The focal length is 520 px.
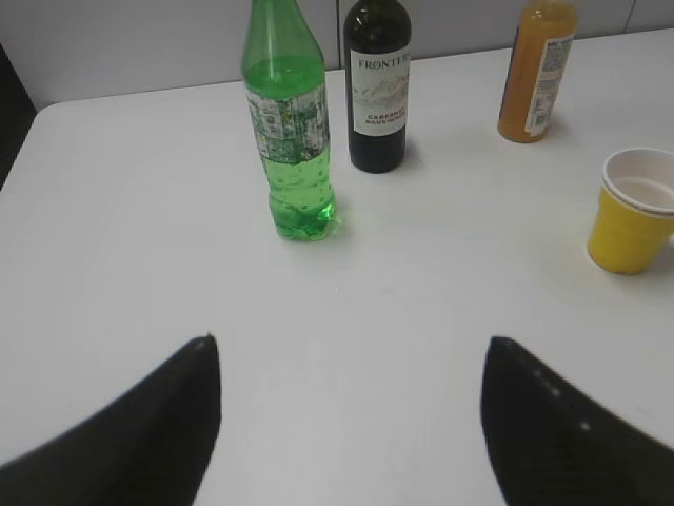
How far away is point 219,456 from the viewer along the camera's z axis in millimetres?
357

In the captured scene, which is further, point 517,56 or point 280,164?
point 517,56

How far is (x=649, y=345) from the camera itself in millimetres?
409

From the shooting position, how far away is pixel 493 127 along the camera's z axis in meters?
0.619

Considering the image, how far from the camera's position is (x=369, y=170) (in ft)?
1.835

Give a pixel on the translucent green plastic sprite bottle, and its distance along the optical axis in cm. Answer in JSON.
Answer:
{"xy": [286, 127], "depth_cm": 39.2}

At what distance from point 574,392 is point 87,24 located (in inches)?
27.86

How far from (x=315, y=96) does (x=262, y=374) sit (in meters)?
0.214

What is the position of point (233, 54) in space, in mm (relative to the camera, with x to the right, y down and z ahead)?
(-143, -245, 692)

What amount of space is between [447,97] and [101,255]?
44.8cm

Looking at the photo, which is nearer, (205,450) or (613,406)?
(205,450)

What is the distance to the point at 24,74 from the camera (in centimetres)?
66.4

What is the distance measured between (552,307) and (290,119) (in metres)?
0.265

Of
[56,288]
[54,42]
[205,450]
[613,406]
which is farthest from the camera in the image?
[54,42]

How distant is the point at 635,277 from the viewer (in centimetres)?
45.5

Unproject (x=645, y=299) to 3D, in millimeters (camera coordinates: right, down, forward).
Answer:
(256, 52, 439)

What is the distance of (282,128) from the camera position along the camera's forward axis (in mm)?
393

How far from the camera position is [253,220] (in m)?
0.518
